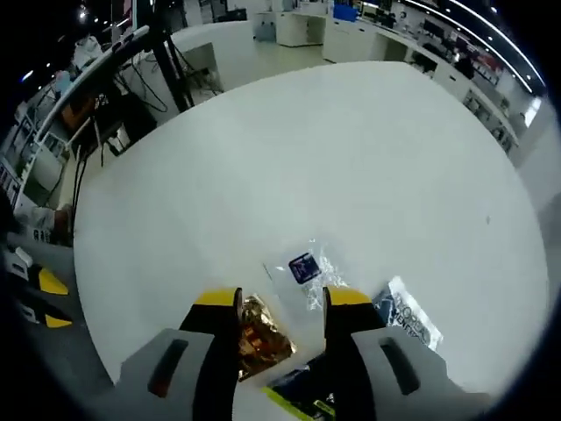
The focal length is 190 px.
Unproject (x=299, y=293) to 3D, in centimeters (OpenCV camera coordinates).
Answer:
(1.4, 7.2, 14.3)

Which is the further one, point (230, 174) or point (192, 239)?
point (230, 174)

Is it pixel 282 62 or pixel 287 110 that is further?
pixel 282 62

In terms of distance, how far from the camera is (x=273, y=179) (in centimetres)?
19.4

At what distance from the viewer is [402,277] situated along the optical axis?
144 millimetres

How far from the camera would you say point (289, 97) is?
268mm

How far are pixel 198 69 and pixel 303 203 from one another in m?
1.991

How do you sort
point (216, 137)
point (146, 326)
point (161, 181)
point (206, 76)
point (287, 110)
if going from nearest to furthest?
point (146, 326), point (161, 181), point (216, 137), point (287, 110), point (206, 76)

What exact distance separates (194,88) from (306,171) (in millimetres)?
1947

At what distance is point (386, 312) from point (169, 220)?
0.768 ft

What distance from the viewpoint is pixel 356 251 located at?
158 millimetres

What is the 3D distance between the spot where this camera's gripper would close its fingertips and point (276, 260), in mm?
35

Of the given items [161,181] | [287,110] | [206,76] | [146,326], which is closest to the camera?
[146,326]

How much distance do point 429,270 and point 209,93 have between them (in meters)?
2.047

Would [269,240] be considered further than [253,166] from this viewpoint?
No

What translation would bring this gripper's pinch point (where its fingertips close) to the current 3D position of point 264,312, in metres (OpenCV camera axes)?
(-0.026, 0.032, 0.008)

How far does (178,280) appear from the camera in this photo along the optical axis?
0.146m

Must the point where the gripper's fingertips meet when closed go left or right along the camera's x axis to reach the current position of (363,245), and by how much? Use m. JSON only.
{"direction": "right", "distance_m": 0.065}

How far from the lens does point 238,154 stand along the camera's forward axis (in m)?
0.210

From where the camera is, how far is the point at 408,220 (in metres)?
0.170

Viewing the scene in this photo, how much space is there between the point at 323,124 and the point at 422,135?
0.614 feet

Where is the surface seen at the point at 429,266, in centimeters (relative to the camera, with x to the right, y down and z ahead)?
(15.8, 6.3, 14.6)

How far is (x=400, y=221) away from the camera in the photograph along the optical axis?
17.0cm

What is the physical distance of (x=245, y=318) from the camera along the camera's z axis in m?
0.134

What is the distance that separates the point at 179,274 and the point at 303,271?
0.384 feet

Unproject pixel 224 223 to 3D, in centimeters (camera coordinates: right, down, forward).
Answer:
(-5.5, 1.5, 17.2)

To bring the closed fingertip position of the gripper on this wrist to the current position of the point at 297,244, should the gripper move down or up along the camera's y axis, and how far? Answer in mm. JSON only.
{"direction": "up", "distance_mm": 22}
